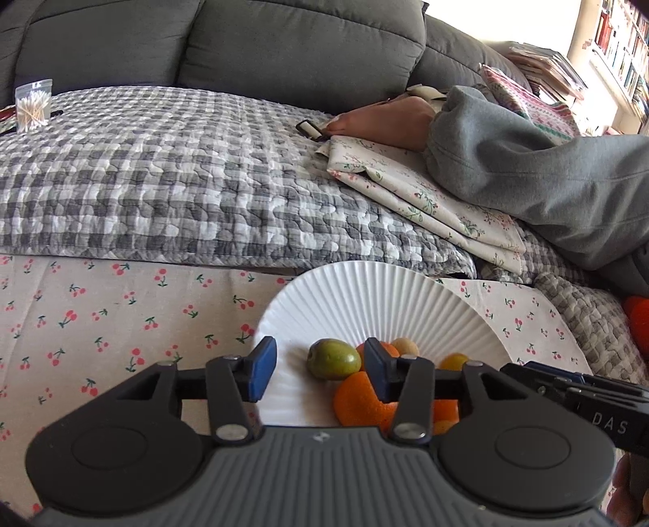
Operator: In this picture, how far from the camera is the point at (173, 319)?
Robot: 215 mm
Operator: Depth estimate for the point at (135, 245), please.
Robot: 236 mm
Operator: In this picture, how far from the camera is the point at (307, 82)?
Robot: 601 mm
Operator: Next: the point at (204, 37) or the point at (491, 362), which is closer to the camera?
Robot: The point at (491, 362)
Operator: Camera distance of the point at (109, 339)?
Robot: 184 mm
